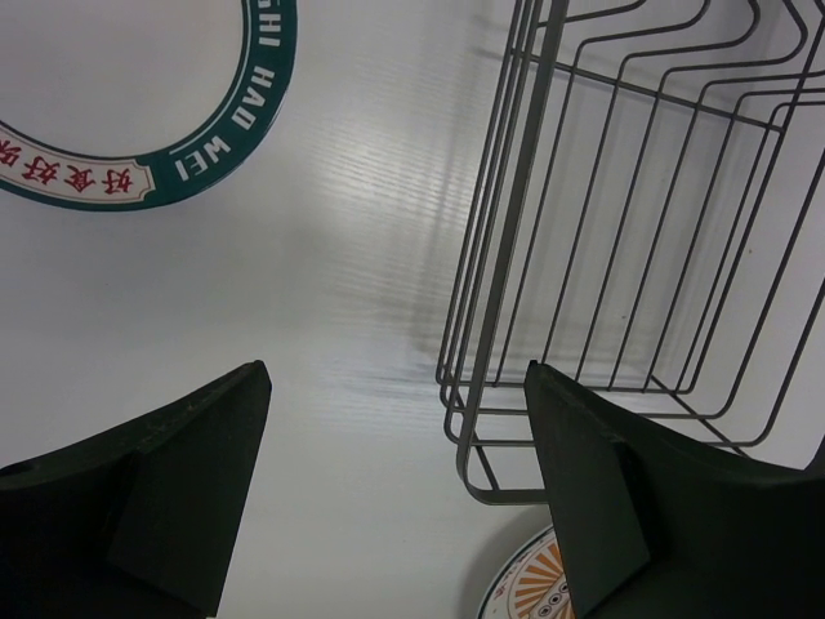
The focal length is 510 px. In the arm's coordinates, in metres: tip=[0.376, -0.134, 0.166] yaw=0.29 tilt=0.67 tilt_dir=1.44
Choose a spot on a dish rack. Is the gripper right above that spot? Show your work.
Dish rack: pixel (642, 254)
Going straight down, the gripper lands at: (323, 274)
Offset right in the picture ≈ 0.218 m
Offset up in the picture ≈ -0.001 m
Picture right, in the arm's axes = (cos(yaw), sin(yaw)) = (cos(0.29), sin(0.29)) = (0.958, 0.286)
Picture up, in the arm's axes = (-sin(yaw), cos(yaw)) = (-0.286, 0.958)
Move = offset right × picture right + offset up × picture up = 0.218 × (0.958, 0.286) + (-0.001) × (-0.286, 0.958) = (0.209, 0.061) m
Goal = tip + move = (0.376, -0.134) + (0.209, 0.061) = (0.585, -0.073) m
Distance to move = √(0.209² + 0.061²) = 0.218 m
Lined up (within 0.02 m)? 0.218 ≥ 0.02, so no
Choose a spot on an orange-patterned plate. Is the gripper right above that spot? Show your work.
Orange-patterned plate: pixel (529, 589)
Going straight down, the gripper lands at: (323, 274)
Offset right in the picture ≈ 0.156 m
Offset up in the picture ≈ -0.285 m
Picture right, in the arm's axes = (cos(yaw), sin(yaw)) = (cos(0.29), sin(0.29)) = (0.958, 0.286)
Picture up, in the arm's axes = (-sin(yaw), cos(yaw)) = (-0.286, 0.958)
Move = offset right × picture right + offset up × picture up = 0.156 × (0.958, 0.286) + (-0.285) × (-0.286, 0.958) = (0.231, -0.228) m
Goal = tip + move = (0.376, -0.134) + (0.231, -0.228) = (0.607, -0.362) m
Distance to move = √(0.231² + (-0.228)²) = 0.325 m
Lined up (within 0.02 m)? 0.325 ≥ 0.02, so no
